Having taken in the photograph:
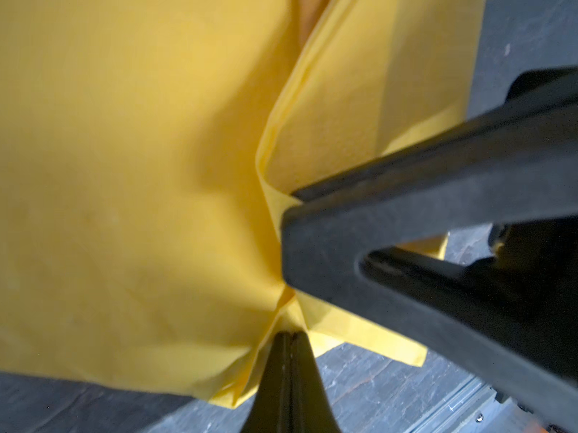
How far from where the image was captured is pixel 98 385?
0.237ft

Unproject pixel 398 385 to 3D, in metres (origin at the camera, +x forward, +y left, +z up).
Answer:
(0.160, -0.071, -0.103)

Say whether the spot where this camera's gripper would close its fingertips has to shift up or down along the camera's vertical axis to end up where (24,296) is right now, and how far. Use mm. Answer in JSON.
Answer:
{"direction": "up", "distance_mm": 31}

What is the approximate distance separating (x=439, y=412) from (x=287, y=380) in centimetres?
22.0

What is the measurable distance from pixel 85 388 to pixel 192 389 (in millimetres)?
30

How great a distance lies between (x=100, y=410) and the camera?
0.075 meters

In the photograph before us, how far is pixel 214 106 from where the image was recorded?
5.9cm

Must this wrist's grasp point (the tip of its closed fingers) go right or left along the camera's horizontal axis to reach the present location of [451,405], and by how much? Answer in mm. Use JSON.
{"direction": "right", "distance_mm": 143}

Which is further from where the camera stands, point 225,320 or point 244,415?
point 244,415

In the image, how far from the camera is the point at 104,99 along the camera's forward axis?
0.050 m

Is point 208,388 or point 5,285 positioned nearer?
point 5,285

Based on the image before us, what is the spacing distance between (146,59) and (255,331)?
0.080 metres

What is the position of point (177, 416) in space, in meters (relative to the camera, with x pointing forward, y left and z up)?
(0.089, 0.040, -0.067)

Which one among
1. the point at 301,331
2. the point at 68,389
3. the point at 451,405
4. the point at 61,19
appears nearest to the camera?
the point at 61,19

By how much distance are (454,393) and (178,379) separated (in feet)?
0.787

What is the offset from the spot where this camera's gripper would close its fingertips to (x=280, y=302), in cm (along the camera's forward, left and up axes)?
(-0.9, 0.3, 2.0)

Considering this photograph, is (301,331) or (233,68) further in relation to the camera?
(301,331)

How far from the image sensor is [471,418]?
0.252m

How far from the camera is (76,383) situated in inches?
2.73

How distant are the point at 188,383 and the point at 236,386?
0.018m

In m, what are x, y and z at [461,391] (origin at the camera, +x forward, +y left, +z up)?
(0.218, -0.153, -0.145)

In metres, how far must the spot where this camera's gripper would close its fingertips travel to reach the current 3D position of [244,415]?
0.036

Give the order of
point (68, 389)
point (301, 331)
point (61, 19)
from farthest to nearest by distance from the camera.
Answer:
point (301, 331), point (68, 389), point (61, 19)

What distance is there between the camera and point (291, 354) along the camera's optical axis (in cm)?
8.0

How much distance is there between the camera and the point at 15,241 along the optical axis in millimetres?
52

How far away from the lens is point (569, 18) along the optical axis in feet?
0.384

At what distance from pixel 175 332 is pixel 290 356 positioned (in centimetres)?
3.6
